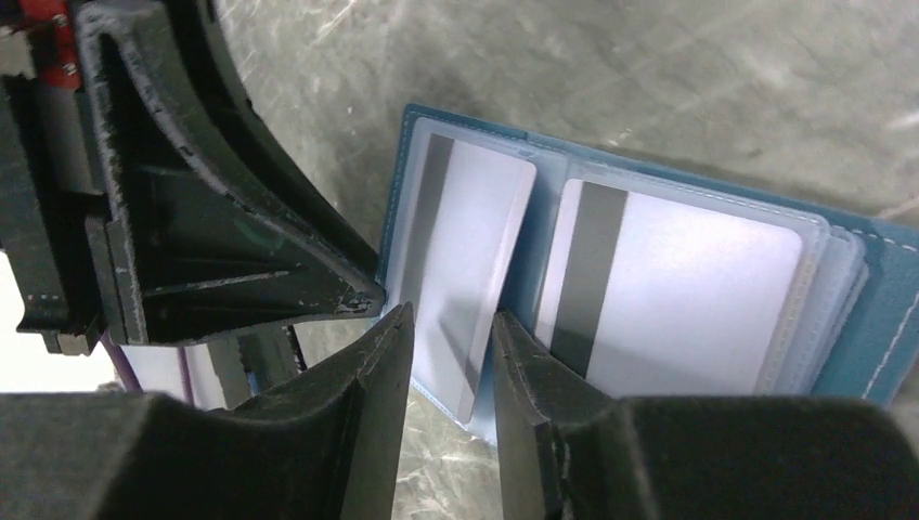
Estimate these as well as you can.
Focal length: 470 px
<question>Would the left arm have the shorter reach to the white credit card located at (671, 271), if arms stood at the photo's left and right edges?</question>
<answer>no</answer>
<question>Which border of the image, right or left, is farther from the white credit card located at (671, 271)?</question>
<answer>left</answer>
